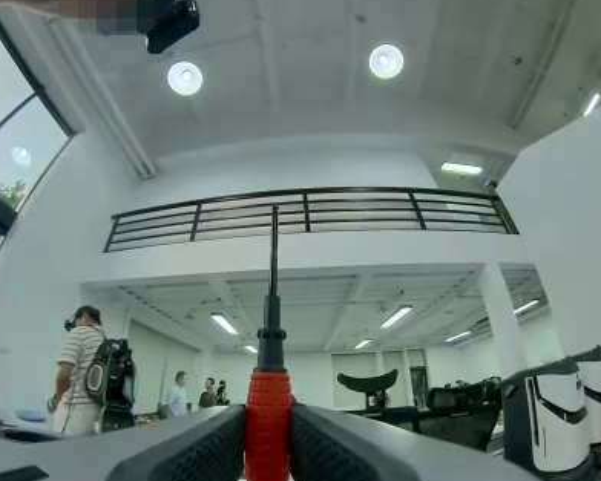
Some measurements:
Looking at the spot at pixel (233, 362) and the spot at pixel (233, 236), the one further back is the spot at pixel (233, 362).
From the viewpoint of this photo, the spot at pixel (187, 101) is 3.76 meters away.
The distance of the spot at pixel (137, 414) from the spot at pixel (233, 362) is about 3.22 meters.
